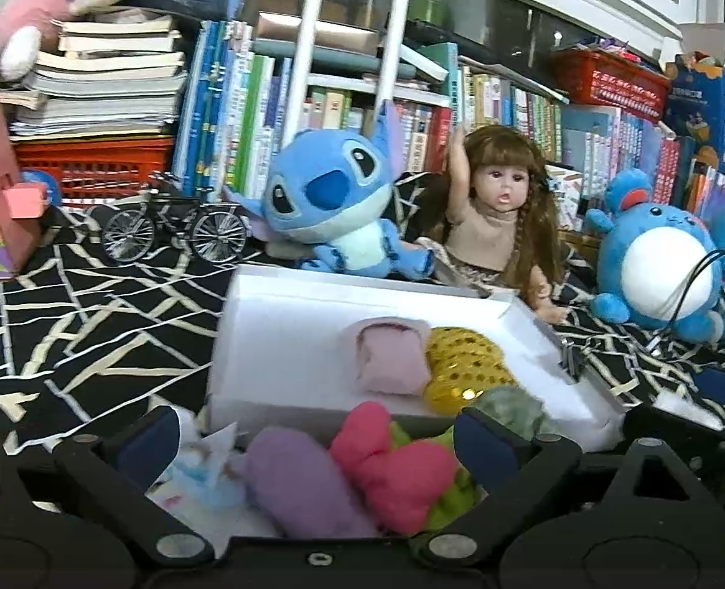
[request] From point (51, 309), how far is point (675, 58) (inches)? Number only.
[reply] 43.5
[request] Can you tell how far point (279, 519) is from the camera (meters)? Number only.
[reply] 0.164
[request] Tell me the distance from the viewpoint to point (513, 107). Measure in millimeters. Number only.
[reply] 683
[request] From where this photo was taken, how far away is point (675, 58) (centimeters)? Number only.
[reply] 69.7
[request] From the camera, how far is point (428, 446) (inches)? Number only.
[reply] 7.5
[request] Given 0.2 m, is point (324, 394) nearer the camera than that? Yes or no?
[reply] no
